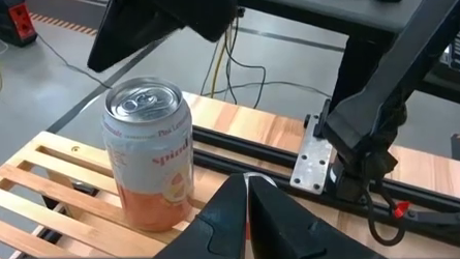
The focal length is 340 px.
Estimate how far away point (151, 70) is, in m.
2.372
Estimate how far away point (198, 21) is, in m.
0.158
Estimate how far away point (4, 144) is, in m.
1.820
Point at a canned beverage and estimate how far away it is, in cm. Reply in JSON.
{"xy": [147, 117], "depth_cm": 22.9}
